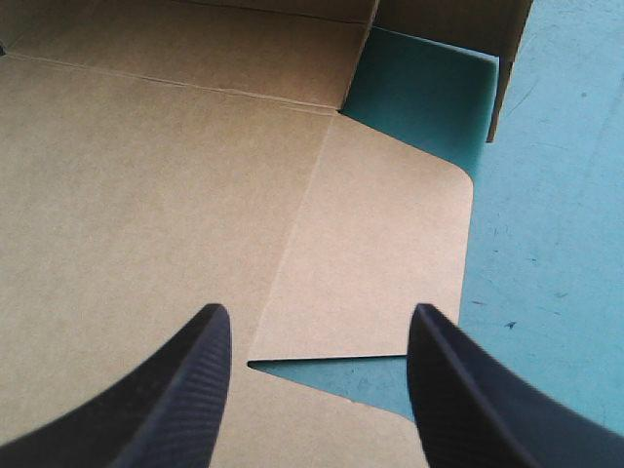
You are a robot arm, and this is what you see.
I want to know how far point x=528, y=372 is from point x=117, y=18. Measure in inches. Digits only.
15.4

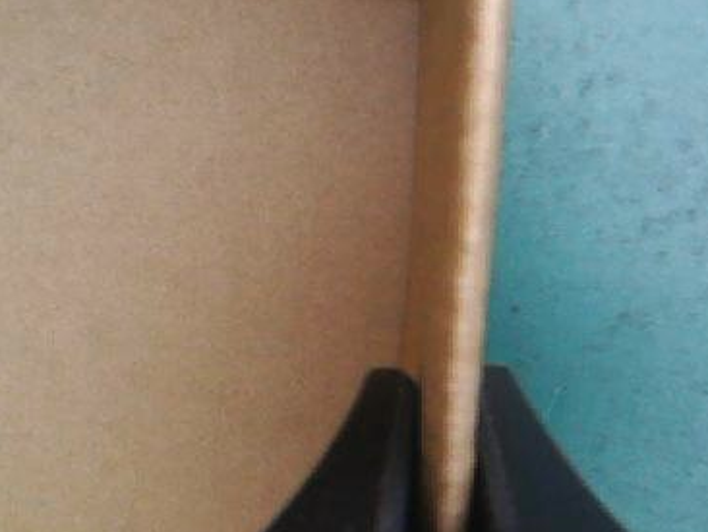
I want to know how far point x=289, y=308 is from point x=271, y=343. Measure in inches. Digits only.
0.3

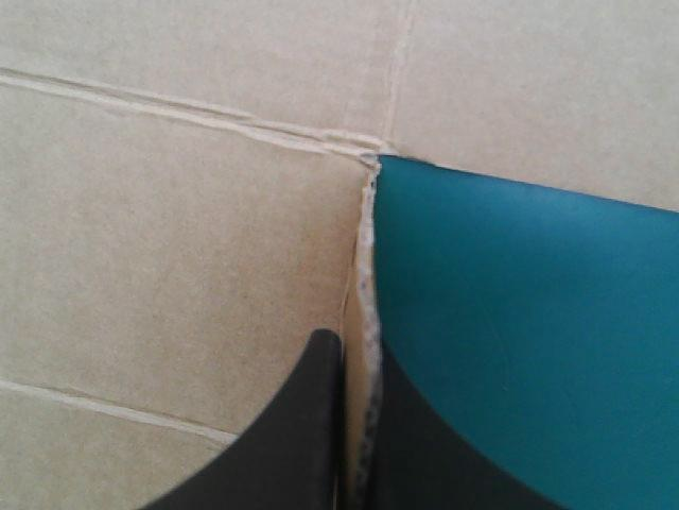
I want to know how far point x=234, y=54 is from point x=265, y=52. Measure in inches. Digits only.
0.3

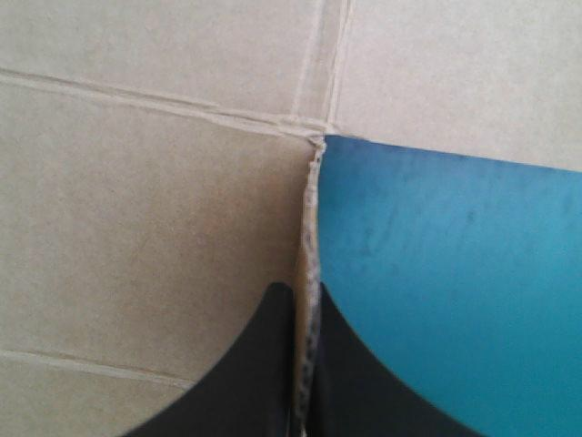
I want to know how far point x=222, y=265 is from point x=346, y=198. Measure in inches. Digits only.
2.2

